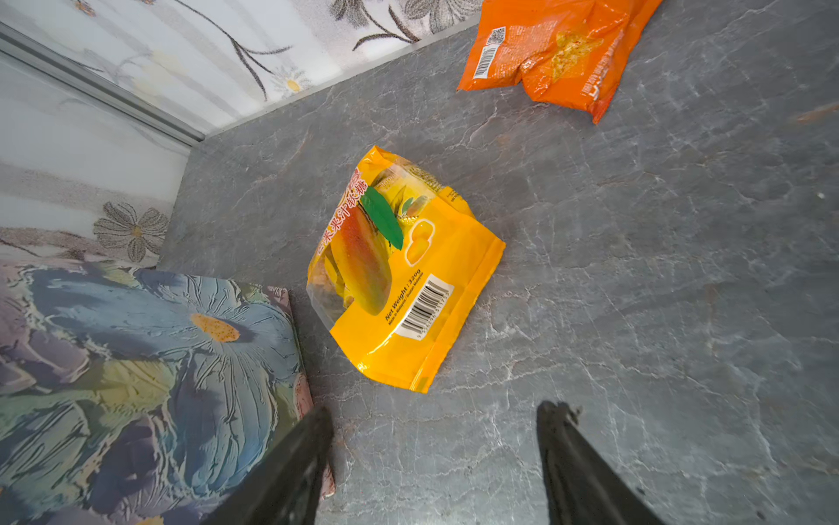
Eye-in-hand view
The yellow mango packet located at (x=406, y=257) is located 0.138 m from the end effector's fingertips.
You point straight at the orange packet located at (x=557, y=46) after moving 0.102 m to the right and 0.121 m up.
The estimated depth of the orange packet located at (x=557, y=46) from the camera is 0.235 m.
